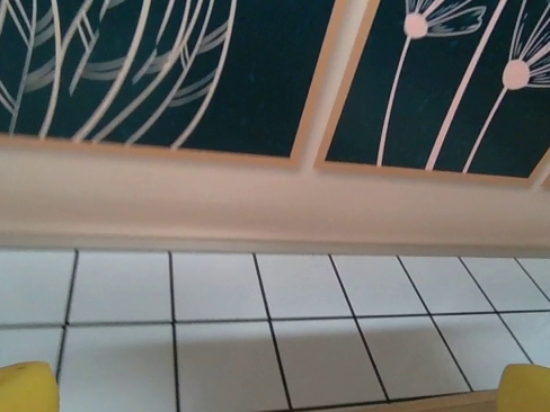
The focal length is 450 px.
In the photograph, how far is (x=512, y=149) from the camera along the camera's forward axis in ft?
1.890

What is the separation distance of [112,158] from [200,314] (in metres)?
0.187

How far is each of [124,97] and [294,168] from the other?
20.1 cm

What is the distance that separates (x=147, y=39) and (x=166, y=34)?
0.018 meters

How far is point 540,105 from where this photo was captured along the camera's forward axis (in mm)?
540

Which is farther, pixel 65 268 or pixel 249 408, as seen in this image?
pixel 65 268

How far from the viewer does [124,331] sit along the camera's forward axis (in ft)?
1.367

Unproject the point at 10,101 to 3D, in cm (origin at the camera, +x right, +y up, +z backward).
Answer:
(-24.4, 9.6, -40.9)

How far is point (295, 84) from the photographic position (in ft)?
1.505

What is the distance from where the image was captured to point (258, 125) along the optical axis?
1.571 ft

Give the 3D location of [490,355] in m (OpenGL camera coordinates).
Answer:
(0.245, -0.169, -0.498)

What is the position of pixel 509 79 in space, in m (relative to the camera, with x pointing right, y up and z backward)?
(0.265, 0.143, -0.507)

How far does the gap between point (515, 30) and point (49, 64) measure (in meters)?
0.461

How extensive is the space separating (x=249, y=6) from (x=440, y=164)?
0.312 m

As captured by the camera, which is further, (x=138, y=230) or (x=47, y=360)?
(x=138, y=230)

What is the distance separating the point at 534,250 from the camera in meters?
0.686

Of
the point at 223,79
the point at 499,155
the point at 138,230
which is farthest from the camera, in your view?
the point at 499,155

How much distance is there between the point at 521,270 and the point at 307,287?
34.0cm

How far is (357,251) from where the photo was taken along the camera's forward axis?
588mm

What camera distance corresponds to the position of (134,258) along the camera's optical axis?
49.2cm

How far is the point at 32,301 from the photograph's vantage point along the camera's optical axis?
41.9 centimetres

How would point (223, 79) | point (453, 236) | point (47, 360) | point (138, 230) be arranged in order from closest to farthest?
point (47, 360) < point (223, 79) < point (138, 230) < point (453, 236)
